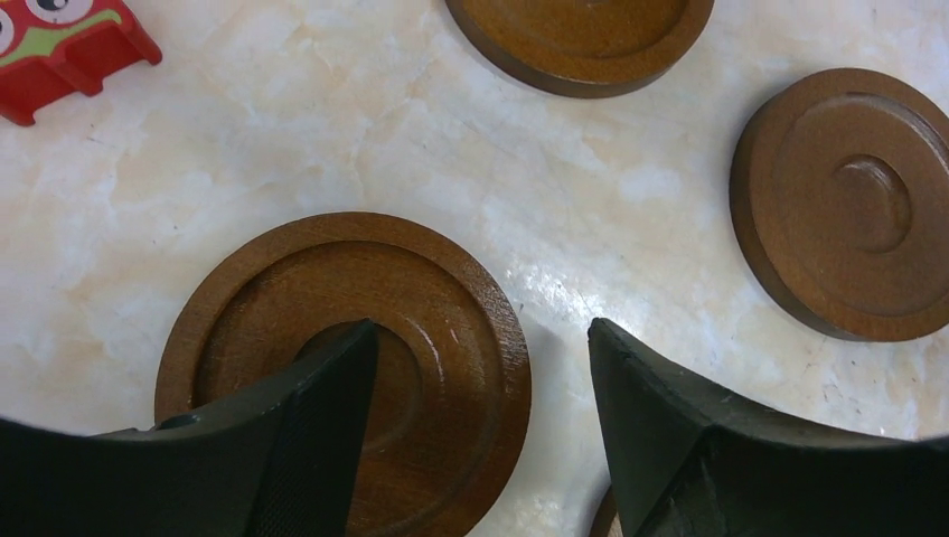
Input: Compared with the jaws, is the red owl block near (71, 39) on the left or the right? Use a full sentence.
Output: The side of the gripper that the red owl block near (71, 39) is on is the left.
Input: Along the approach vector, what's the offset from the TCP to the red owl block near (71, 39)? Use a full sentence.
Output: The along-axis distance from the fingertips to the red owl block near (71, 39) works out to 58 millimeters.
